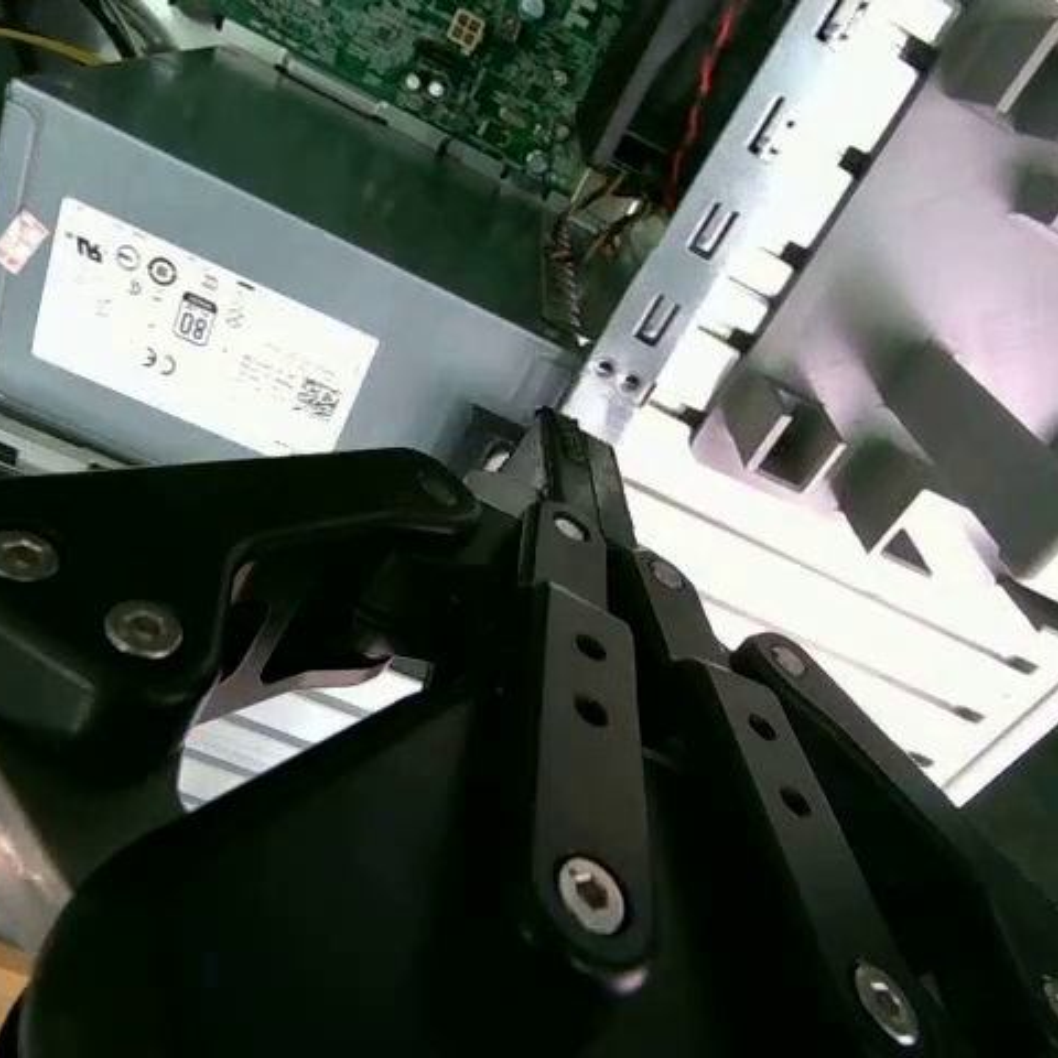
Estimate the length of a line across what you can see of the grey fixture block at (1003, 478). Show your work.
Real span ≈ 3.1 cm
Opposite edges: (972, 512), (1040, 439)
Span in the image = √((1040 − 972)² + (512 − 439)²) = 100 px
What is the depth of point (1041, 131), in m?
0.290
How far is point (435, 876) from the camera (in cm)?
6.9
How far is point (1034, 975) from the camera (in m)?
0.079
